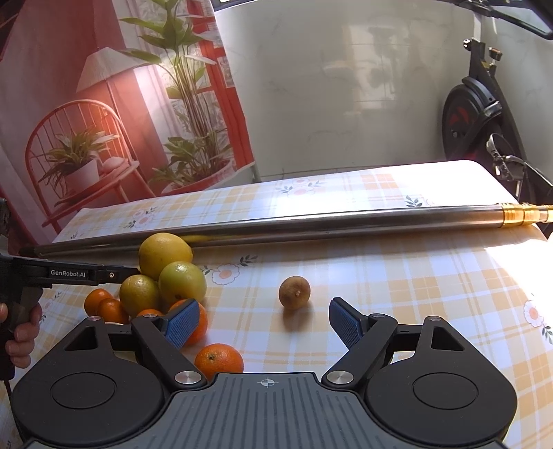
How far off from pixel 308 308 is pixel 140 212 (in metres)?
0.369

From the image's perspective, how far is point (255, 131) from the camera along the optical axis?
125.6 centimetres

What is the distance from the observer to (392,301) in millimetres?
200

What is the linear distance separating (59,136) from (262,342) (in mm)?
951

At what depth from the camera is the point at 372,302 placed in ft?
0.673

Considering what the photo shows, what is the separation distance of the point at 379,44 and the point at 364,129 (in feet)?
1.546

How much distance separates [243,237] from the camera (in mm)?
288

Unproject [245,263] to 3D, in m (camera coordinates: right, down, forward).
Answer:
(-0.021, 0.024, 0.280)

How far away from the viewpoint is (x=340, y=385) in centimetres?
5.5

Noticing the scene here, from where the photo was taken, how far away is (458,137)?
811mm

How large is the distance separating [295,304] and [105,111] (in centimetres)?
92.9

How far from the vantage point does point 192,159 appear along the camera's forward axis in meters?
1.003

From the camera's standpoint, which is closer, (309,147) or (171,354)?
(171,354)

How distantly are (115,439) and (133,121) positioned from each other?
100.8 centimetres

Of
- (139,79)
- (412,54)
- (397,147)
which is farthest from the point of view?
(397,147)

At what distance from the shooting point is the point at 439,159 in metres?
1.162

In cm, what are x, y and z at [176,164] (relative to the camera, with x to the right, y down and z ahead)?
(-36.3, -31.2, 97.8)

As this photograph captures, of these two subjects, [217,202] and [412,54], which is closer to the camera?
[217,202]

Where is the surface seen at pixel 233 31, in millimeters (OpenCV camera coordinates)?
(-150, -995, 916)

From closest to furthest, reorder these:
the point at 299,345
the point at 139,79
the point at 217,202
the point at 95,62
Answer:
1. the point at 299,345
2. the point at 217,202
3. the point at 95,62
4. the point at 139,79

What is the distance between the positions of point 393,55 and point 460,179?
3.381 feet

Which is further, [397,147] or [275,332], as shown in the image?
[397,147]

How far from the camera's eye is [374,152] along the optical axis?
4.109 feet
